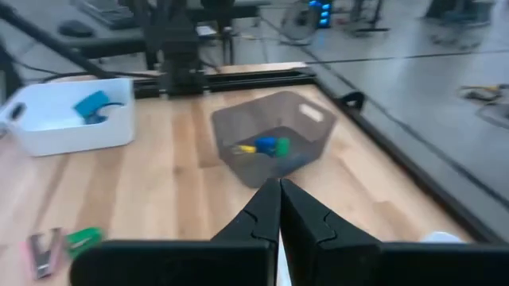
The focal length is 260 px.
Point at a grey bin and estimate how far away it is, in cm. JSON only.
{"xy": [280, 115], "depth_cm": 55.7}
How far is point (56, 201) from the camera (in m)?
0.385
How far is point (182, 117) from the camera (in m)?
0.584
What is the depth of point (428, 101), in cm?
269.7
